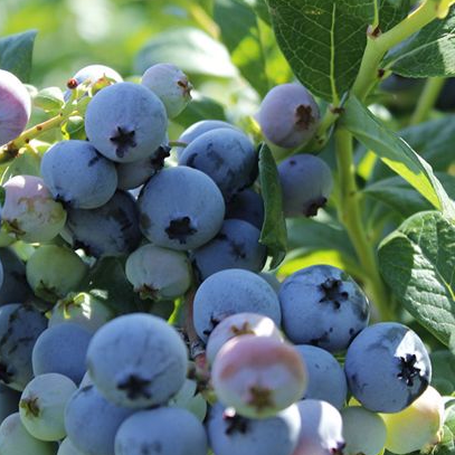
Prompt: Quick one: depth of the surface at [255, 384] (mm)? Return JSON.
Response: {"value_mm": 220}

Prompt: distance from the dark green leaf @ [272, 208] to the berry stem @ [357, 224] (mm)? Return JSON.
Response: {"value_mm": 68}

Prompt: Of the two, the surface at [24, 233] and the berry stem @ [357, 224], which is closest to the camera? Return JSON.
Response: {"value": "surface at [24, 233]"}

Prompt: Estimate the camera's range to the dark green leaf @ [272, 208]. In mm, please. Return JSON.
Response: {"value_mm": 272}

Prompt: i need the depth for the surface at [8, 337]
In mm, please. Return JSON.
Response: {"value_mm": 275}

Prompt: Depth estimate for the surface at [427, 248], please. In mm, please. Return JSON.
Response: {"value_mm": 285}

